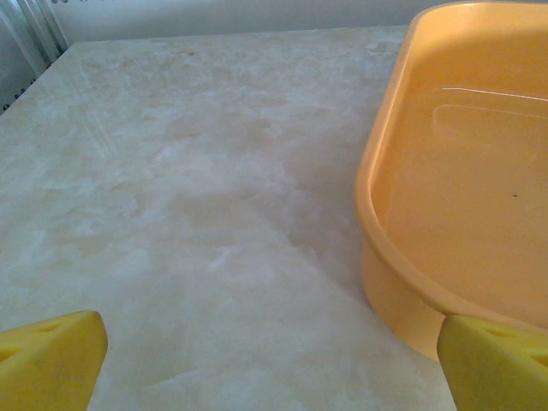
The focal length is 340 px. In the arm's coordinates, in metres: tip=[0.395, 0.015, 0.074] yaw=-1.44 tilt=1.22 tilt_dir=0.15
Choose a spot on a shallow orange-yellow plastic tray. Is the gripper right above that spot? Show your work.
Shallow orange-yellow plastic tray: pixel (451, 183)
Spot straight below the gripper: (276, 393)
Error right in the picture ≈ 0.107 m
Error up in the picture ≈ 0.111 m
Picture right, in the arm's axes = (cos(yaw), sin(yaw)) = (cos(-1.44), sin(-1.44)) = (0.130, -0.991)
Picture up, in the arm's axes = (-sin(yaw), cos(yaw)) = (0.991, 0.130)
Move = error right × picture right + error up × picture up = 0.107 × (0.130, -0.991) + 0.111 × (0.991, 0.130) = (0.124, -0.092) m
New position = tip + move = (0.395, 0.015) + (0.124, -0.092) = (0.519, -0.077) m
Length of the move = √(0.124² + (-0.092)²) = 0.154 m
Lined up (within 0.02 m)? 0.154 ≥ 0.02, so no
